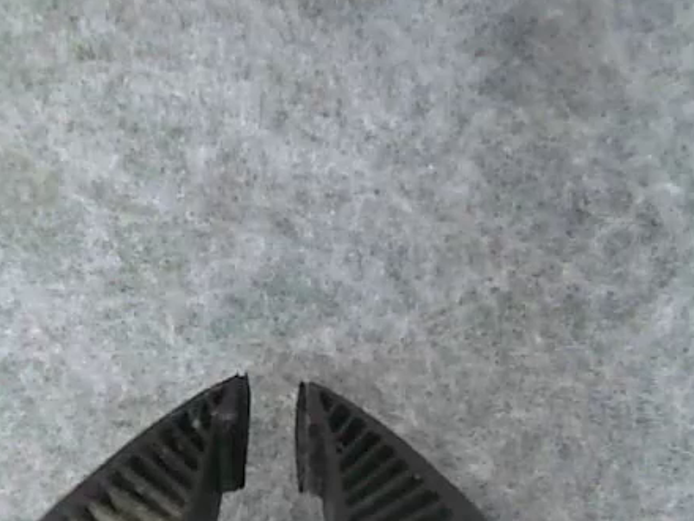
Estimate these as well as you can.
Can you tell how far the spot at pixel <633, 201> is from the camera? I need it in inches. Close to 6 inches.
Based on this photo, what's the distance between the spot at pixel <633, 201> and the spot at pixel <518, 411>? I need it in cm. It's about 5 centimetres.
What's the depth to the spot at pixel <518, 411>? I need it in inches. Maybe 6 inches.
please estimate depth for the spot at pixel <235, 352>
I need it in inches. The spot at pixel <235, 352> sits about 5 inches away.
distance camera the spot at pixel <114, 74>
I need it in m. 0.14 metres or so.
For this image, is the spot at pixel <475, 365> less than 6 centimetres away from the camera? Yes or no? No
